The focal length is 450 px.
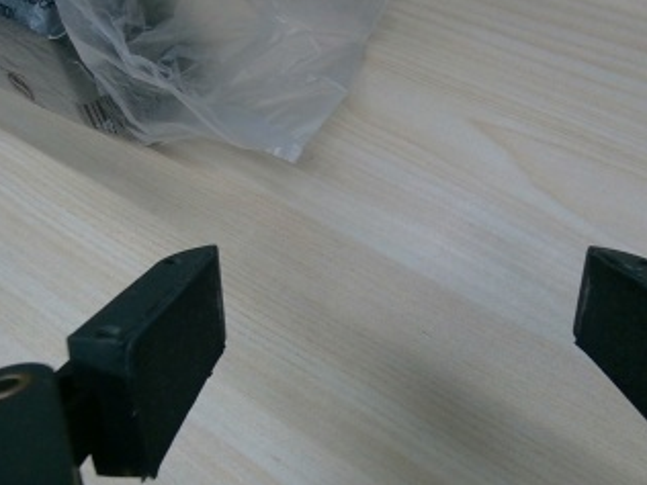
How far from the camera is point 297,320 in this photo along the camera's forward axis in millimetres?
159

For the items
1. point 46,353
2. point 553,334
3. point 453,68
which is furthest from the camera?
point 453,68

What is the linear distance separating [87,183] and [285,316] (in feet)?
0.34

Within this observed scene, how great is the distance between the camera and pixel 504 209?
0.16 meters

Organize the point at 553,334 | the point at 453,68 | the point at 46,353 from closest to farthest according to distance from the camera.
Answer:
the point at 553,334 < the point at 46,353 < the point at 453,68

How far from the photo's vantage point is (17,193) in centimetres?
19.7

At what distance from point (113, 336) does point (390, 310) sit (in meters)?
0.10

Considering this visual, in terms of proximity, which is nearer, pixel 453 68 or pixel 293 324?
pixel 293 324

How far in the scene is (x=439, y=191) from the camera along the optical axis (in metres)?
0.17

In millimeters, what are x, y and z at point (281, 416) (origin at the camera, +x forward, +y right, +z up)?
(147, -13, -57)

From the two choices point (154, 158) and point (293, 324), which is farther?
point (154, 158)

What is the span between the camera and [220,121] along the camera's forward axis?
0.19 meters

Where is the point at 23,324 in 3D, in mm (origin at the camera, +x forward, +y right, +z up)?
(173, -110, -30)

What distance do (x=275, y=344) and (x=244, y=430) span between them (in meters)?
0.03

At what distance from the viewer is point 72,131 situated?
8.03 inches

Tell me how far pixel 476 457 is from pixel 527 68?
0.517ft

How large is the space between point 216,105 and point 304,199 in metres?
0.06

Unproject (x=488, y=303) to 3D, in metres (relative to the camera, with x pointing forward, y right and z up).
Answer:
(0.151, 0.058, -0.021)

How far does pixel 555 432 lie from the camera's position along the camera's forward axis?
5.23 inches

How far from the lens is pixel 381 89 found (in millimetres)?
192

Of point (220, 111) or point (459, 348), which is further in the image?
point (220, 111)

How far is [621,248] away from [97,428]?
0.17 m

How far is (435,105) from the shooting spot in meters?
0.18
